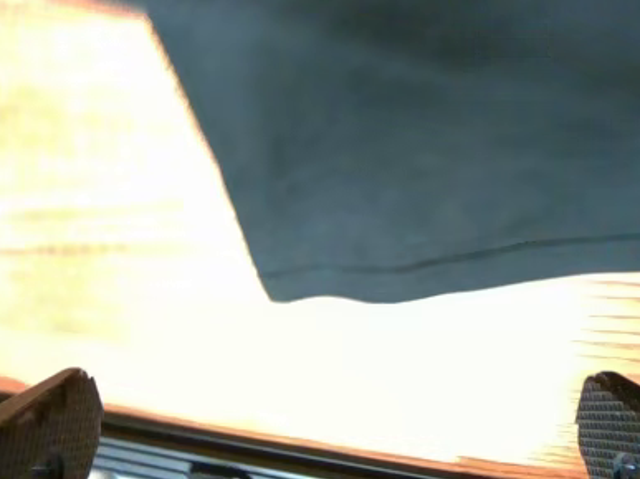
[request] How far past the fingertips, in the pointing direction, is the grey garment at 520,94?
[reply] Around 108 millimeters
[request] The grey garment at 520,94, relative to the gripper: left side or right side?
[reply] Right
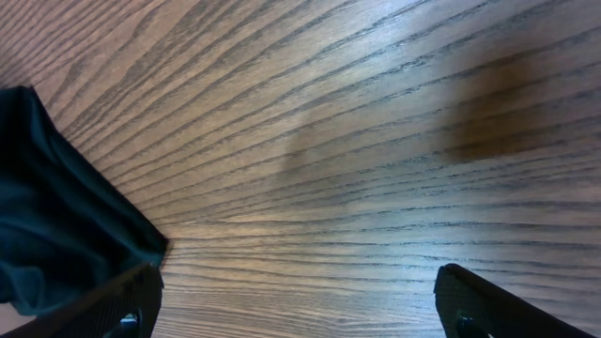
[request] How far past the fingertips, in the pointing direction, is the cloth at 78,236?
[reply] Around 99 millimeters
[request] The cloth, relative to the gripper: left side or right side?
[reply] Left
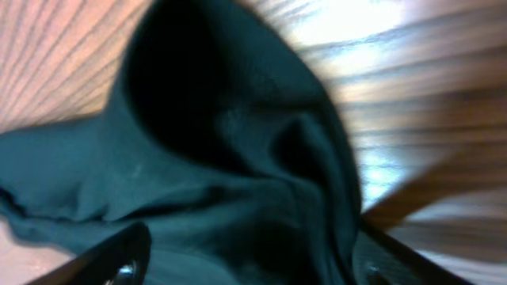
[request] How far past the fingertips, in the pointing direction, is the cloth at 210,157?
[reply] Around 22 millimeters
[request] The cloth, relative to the gripper: left side or right side?
[reply] Left
